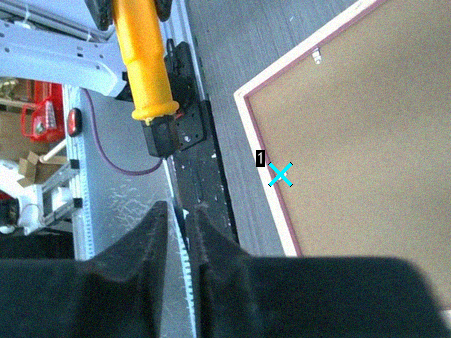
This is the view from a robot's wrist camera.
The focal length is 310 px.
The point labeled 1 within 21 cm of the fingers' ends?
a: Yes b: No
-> b: No
